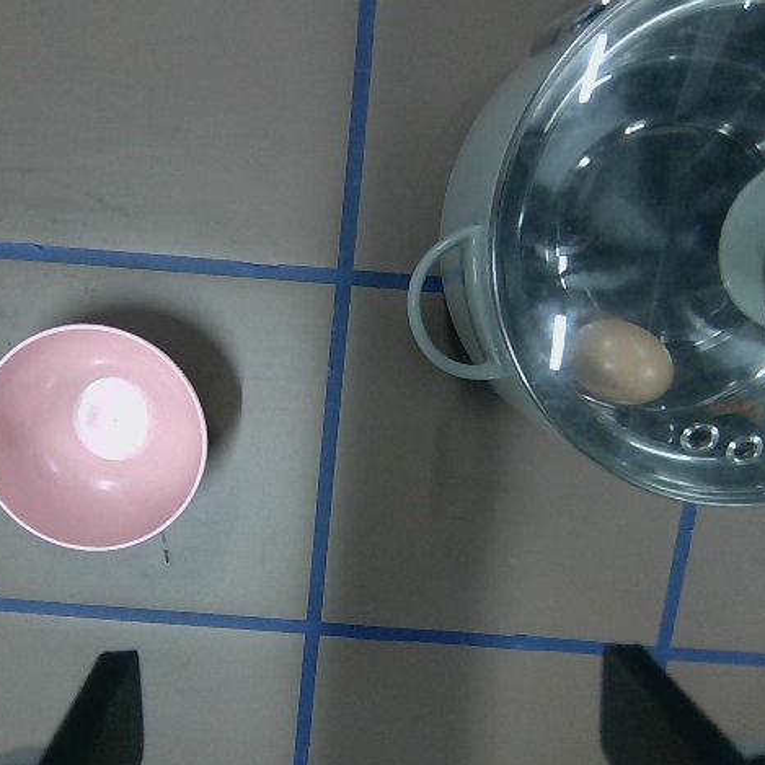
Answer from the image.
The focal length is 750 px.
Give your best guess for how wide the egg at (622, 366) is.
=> About 5.4 centimetres.
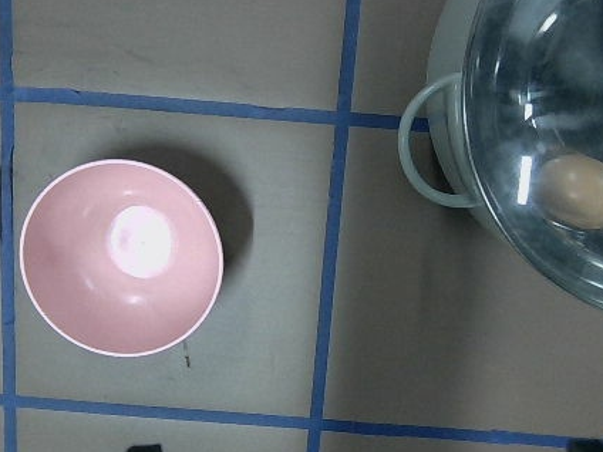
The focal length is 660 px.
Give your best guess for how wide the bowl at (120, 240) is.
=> About 13.3 centimetres.
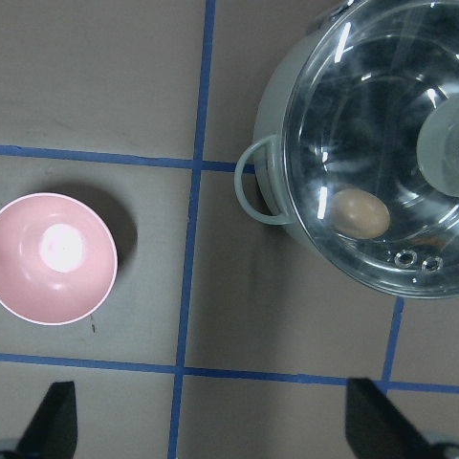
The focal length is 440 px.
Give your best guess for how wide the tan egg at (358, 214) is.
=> About 5.1 centimetres.
